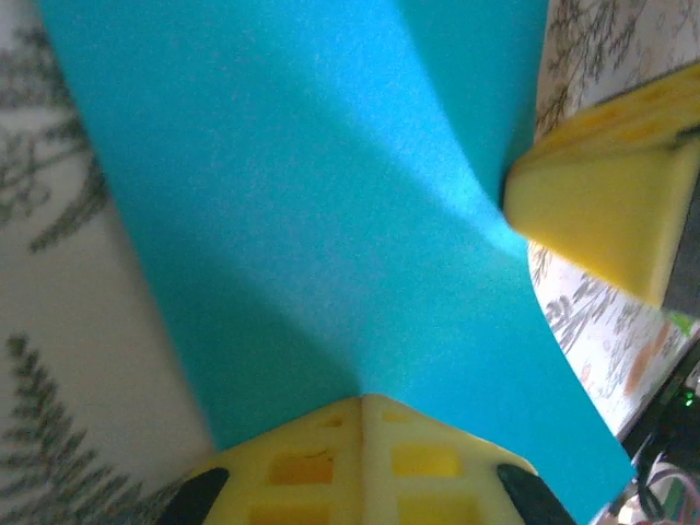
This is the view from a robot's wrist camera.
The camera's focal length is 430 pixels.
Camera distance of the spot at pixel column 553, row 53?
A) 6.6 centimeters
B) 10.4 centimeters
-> B
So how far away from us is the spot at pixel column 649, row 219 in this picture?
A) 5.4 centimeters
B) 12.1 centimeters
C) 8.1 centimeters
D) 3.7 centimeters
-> C
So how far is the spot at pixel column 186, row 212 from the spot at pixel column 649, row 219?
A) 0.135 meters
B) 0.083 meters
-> B
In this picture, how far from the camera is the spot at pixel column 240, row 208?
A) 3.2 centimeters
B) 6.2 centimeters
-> B
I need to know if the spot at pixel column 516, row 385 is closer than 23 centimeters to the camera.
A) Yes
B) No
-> A
